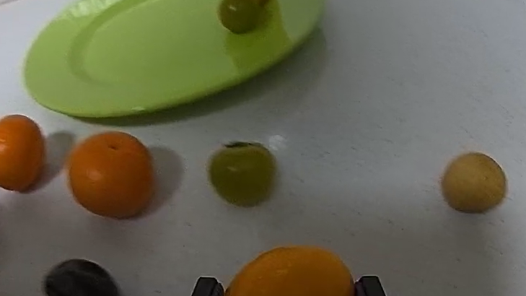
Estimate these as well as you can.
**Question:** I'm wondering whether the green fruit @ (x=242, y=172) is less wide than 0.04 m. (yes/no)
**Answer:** yes

